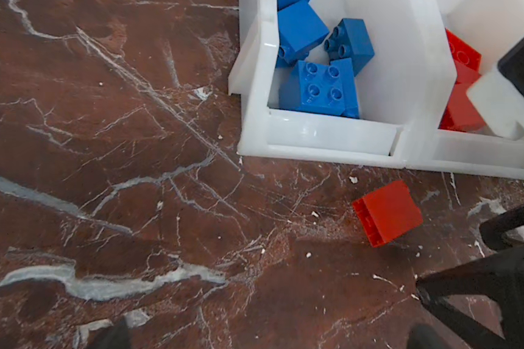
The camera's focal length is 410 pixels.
**Suppose the picture is rotated 270 degrees counterclockwise. Is the red lego at pixel <389, 214> then in the bottom or top half?**
Bottom

**Scanning the photo from top to bottom, do you reach the blue brick at pixel <312, 87> after the red lego at pixel <389, 214>?**
No

